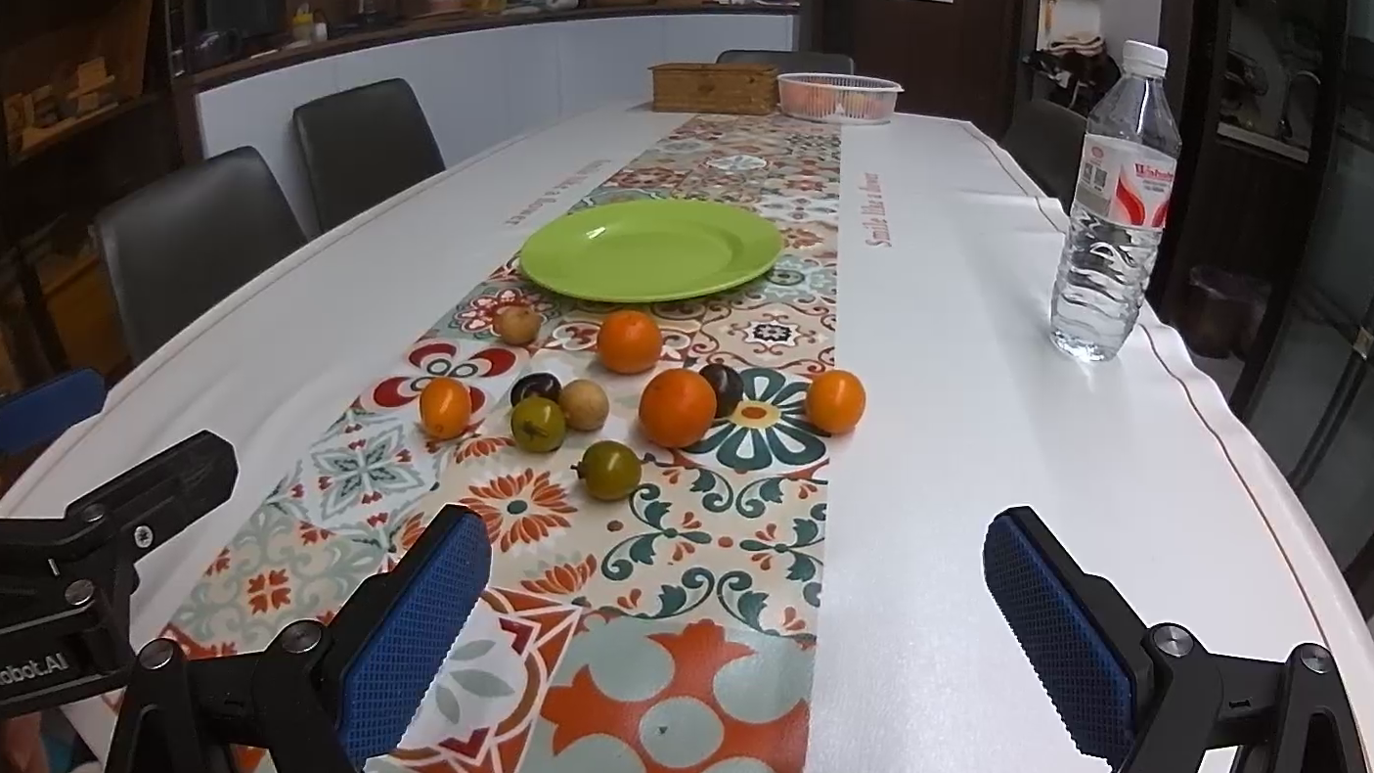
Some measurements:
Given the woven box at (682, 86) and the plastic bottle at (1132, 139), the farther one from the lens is the woven box.
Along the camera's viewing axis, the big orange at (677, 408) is 28.8 cm out.
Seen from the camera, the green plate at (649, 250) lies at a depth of 52.0 cm.
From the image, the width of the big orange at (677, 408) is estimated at 3.8 cm.
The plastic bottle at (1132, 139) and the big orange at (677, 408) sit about 31.6 cm from each other.
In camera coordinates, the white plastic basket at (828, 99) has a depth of 112.5 cm.
